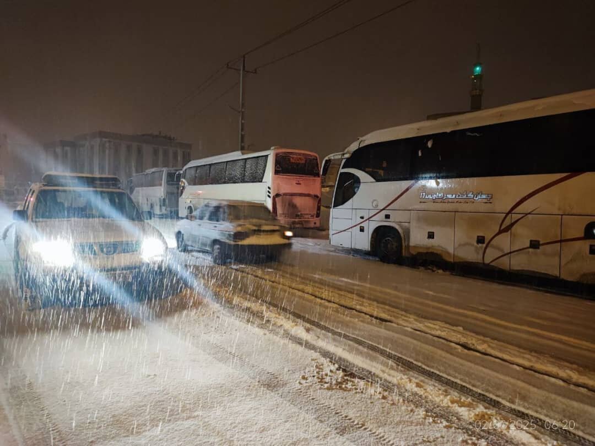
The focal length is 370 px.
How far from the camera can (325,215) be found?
2508 centimetres

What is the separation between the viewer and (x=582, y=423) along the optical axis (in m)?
3.06

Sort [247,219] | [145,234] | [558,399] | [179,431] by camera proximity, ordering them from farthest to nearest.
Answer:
[247,219] → [145,234] → [558,399] → [179,431]

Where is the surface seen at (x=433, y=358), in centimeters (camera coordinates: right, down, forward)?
(154, 153, 421)

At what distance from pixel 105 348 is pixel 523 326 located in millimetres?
5637

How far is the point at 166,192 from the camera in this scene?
103 ft

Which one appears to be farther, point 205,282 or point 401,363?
point 205,282

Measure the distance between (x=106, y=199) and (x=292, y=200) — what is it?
10533mm

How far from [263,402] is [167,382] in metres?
1.00

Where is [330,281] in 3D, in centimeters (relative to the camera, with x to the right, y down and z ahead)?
(72, 127, 812)

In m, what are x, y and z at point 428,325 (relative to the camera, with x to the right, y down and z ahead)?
(1.85, 1.46, 5.30)

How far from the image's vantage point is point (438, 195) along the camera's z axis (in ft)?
31.5

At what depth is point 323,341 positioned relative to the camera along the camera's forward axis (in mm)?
4633

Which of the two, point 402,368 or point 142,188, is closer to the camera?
point 402,368

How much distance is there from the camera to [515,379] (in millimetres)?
3793

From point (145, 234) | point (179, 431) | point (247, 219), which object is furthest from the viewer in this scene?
point (247, 219)

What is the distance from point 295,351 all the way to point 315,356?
274 mm

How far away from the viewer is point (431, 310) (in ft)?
20.2

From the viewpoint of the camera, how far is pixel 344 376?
12.2 ft

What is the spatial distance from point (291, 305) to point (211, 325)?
1.49 metres

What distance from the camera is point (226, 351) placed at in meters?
4.28

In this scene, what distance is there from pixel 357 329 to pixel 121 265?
3.72m
